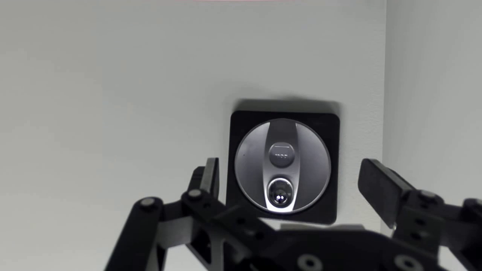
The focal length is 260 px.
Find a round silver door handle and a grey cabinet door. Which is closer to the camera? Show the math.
Round silver door handle: pixel (282, 165), depth ≈ 20.4 cm
Grey cabinet door: pixel (132, 93), depth ≈ 24.6 cm
Compare the depths: 20.4 < 24.6
Answer: round silver door handle
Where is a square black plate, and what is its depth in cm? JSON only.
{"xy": [328, 122], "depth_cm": 21.4}
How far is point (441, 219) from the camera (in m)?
0.091
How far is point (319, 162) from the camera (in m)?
0.209
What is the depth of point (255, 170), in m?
0.216
